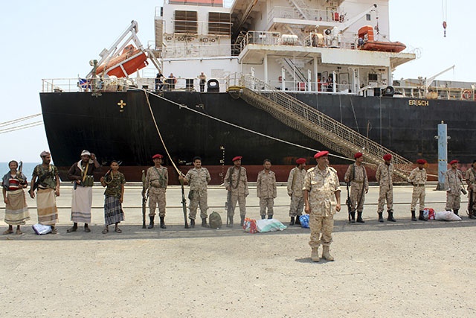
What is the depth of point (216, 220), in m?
6.906
